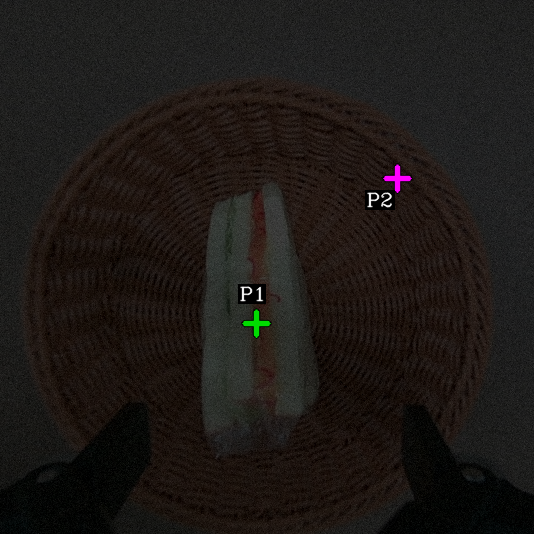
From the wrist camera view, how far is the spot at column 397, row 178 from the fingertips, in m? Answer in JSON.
{"estimate_m": 0.165}
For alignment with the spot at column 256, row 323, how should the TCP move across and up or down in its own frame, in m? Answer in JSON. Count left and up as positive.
{"left_m": 0.015, "up_m": 0.018}
